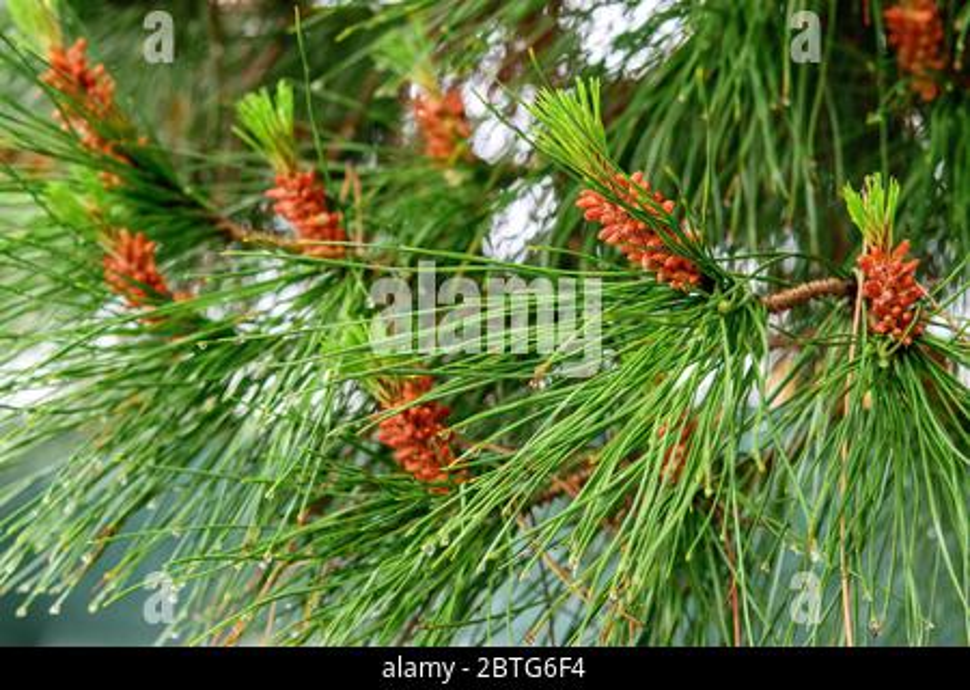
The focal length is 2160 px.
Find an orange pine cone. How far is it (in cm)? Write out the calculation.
Location: (82, 98)
Edge pixels: (59, 46), (115, 184)
Apparent span = √((115 − 59)² + (184 − 46)²) = 149 px
Actual span ≈ 5.5 cm
Distance from the camera = focal length × actual span / apparent span = 2160 × 5.5 / 149 = 79.7 cm
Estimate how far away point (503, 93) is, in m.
0.948
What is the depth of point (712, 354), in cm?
63.5
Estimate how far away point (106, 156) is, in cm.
79.3
